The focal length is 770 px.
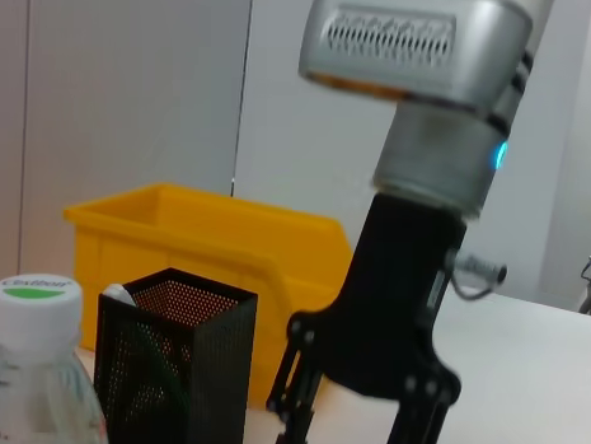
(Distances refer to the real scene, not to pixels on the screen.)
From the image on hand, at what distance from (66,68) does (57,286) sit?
1.400ft

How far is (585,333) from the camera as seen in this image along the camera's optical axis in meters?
0.81

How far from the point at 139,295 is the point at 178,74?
0.40 metres

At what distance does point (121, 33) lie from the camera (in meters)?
0.72

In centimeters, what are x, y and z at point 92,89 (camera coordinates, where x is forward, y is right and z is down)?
(70.0, -18.5, -12.1)

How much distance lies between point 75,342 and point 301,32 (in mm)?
732

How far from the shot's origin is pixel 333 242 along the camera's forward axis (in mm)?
658

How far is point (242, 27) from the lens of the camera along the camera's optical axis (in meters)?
0.96

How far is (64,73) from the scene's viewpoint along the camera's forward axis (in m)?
0.66

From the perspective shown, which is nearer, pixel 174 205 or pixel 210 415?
pixel 210 415

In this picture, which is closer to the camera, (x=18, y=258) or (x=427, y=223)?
(x=427, y=223)

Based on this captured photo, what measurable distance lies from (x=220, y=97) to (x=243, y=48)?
79 mm

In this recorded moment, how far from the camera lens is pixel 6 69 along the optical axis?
0.60 meters

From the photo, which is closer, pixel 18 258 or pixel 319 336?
pixel 319 336

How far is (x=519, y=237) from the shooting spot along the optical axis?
36.77 inches

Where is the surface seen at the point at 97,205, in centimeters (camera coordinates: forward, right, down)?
(62.5, -16.0, -1.3)

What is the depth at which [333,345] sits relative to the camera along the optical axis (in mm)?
391

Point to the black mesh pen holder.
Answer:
(173, 392)
